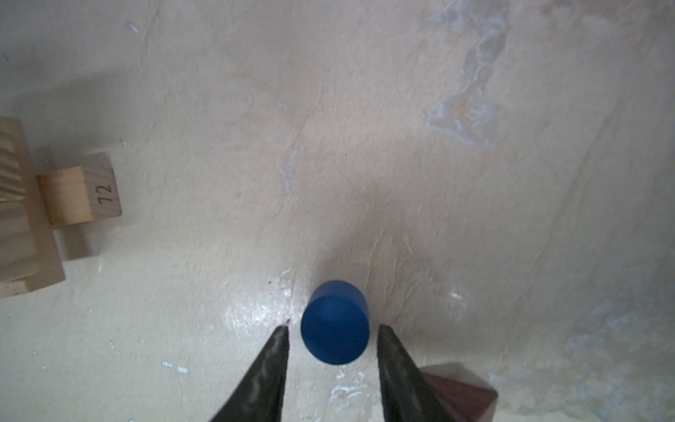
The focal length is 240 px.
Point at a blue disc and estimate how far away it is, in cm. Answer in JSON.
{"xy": [334, 340], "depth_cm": 10.2}
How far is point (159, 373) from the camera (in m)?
0.133
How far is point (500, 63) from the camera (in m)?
0.099
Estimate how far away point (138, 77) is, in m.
0.119
